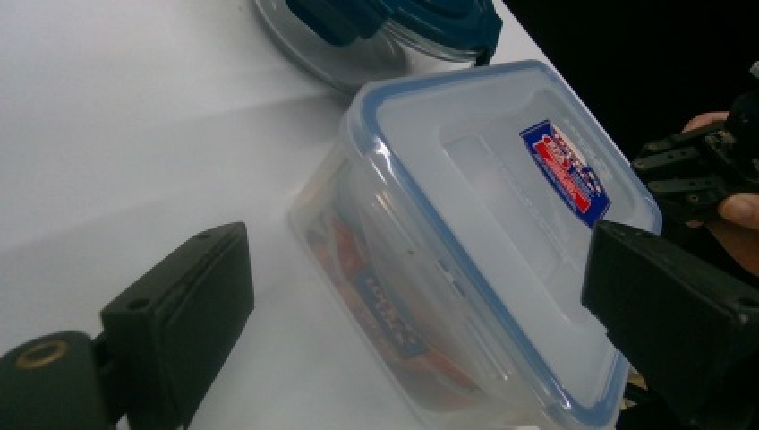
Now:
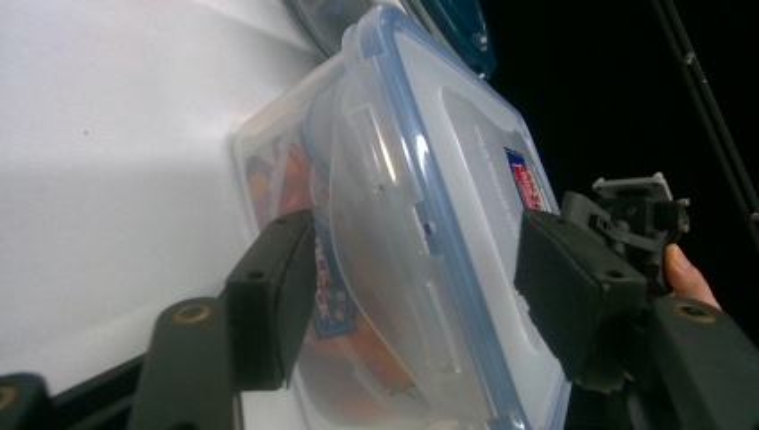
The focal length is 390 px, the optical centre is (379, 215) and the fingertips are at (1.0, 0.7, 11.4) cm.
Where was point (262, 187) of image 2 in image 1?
[323, 253]
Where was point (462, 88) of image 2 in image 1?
[460, 107]
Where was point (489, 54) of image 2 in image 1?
[489, 21]
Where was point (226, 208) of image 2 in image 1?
[304, 273]
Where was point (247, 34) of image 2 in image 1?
[268, 112]
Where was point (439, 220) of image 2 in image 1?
[459, 268]
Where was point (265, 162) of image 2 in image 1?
[319, 234]
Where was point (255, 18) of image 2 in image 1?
[264, 94]
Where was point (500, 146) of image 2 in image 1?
[515, 135]
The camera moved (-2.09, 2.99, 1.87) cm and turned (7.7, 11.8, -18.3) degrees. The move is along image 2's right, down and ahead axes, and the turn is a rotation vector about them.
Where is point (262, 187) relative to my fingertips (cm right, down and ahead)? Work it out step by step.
Same point in image 1: (323, 253)
Lens distortion: small
Corrected for the turn = (323, 253) rotated by (-7.7, -11.8, 18.3) degrees = (218, 275)
Parallax in y = 275 - 187 = 88 px
Pixels from centre = 275 - 215 = 60 px
Depth = (focal length * move down - pixels from centre * move ahead) / parallax = (390 * 2.99 - 60 * 1.87) / 88 = (1166.1 - 112.2) / 88 = 1053.9 / 88 = 12.0 cm
Right of the camera = (x - centre x) * depth / focal length = (262 - 379) * 12.0 / 390 = -3.6 cm
Down from the camera = (y - centre y) * depth / focal length = (187 - 215) * 12.0 / 390 = -0.9 cm
Offset = (right, down, depth) - fingertips = (-3.6, -0.9, 12.0) - (1.0, 0.7, 11.4) = (-4.6, -1.6, 0.6) cm
If I closed now, would that point be between the fingertips? maybe
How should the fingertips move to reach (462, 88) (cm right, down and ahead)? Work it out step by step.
Same point in image 1: (460, 107)
Lens distortion: small
Corrected for the turn = (460, 107) rotated by (-7.7, -11.8, 18.3) degrees = (399, 180)
Parallax in y = 180 - 88 = 92 px
Pixels from centre = 180 - 215 = -35 px
Depth = (focal length * move down - pixels from centre * move ahead) / parallax = (390 * 2.99 - (-35) * 1.87) / 92 = (1166.1 - (-65.45)) / 92 = 1231.55 / 92 = 13.4 cm
Right of the camera = (x - centre x) * depth / focal length = (462 - 379) * 13.4 / 390 = 2.9 cm
Down from the camera = (y - centre y) * depth / focal length = (88 - 215) * 13.4 / 390 = -4.4 cm
Offset = (right, down, depth) - fingertips = (2.9, -4.4, 13.4) - (1.0, 0.7, 11.4) = (1.9, -5.1, 2.0) cm
If I closed now, would that point be between the fingertips? no
